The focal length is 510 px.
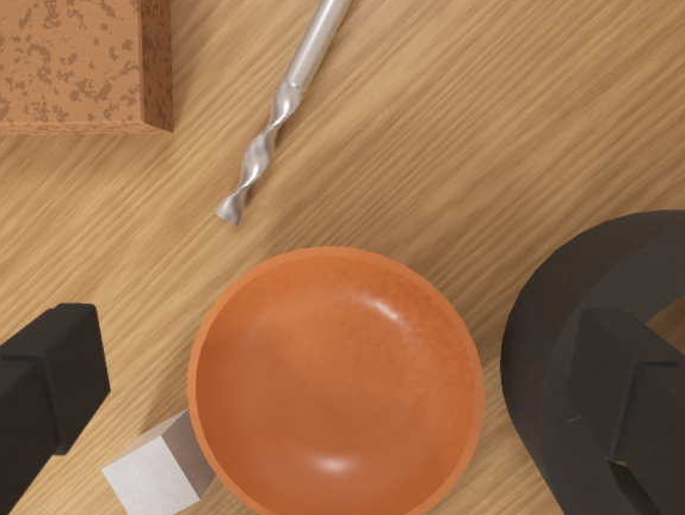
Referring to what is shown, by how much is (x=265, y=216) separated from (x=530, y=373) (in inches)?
4.07

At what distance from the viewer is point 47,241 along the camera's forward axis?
196 mm

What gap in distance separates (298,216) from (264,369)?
0.058 metres

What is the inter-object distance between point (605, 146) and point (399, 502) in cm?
13.9

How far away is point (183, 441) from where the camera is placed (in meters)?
0.181

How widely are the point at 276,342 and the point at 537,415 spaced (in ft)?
0.301

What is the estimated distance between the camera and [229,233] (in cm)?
18.9

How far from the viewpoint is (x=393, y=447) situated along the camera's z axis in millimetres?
184

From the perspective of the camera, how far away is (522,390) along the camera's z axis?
154mm

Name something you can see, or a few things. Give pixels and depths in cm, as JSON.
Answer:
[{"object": "bowl", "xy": [335, 392], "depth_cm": 18.7}, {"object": "cube", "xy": [160, 472], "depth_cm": 17.3}]

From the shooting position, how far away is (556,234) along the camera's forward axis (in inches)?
7.03

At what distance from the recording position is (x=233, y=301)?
0.553 ft

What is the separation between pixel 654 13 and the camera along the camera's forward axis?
0.169 metres

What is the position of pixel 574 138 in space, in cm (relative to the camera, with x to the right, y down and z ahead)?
(7.9, -4.1, 17.5)

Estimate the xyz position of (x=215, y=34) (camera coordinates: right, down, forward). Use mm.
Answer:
(-46, -81, 183)
